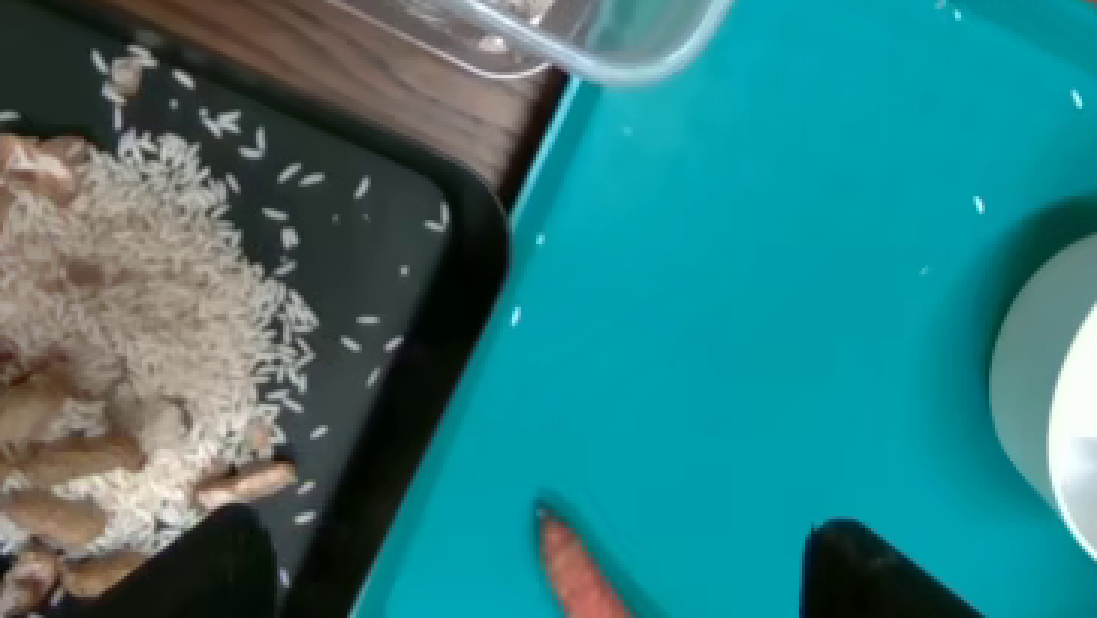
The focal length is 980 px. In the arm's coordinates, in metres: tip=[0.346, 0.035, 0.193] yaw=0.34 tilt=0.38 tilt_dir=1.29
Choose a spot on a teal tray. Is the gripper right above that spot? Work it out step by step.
Teal tray: at (791, 221)
Spot straight below the gripper: (386, 231)
Gap right in the image ~ 0.126 m
Gap up in the image ~ 0.000 m
Image right, in the arm's axes = (cos(yaw), sin(yaw)) = (cos(0.34), sin(0.34)) = (0.943, 0.333)
Image up, in the arm's axes = (-sin(yaw), cos(yaw)) = (-0.333, 0.943)
Move = gap right * image right + gap up * image up = 0.126 * (0.943, 0.333) + 0.000 * (-0.333, 0.943) = (0.119, 0.042) m
New position = tip + move = (0.346, 0.035) + (0.119, 0.042) = (0.465, 0.077) m
Length of the move = sqrt(0.119**2 + 0.042**2) = 0.126 m
Lined up (within 0.02 m)? 0.126 >= 0.02, so no
